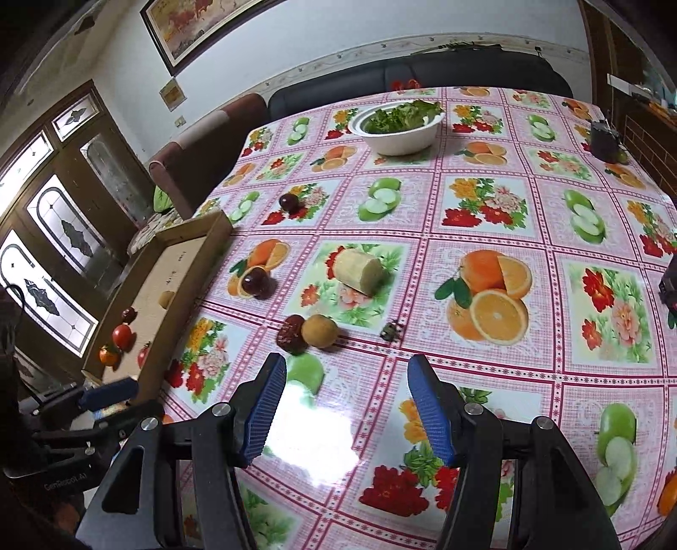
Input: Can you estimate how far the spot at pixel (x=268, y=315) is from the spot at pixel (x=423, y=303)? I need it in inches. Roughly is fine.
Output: about 6 inches
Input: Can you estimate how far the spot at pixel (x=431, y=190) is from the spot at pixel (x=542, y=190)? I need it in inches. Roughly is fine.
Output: about 6 inches
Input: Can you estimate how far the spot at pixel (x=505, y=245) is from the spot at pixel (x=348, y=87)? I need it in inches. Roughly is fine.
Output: about 57 inches
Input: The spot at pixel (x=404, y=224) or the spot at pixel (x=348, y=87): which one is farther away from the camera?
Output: the spot at pixel (x=348, y=87)
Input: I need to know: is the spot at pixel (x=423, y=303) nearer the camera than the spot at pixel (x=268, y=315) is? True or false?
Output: true
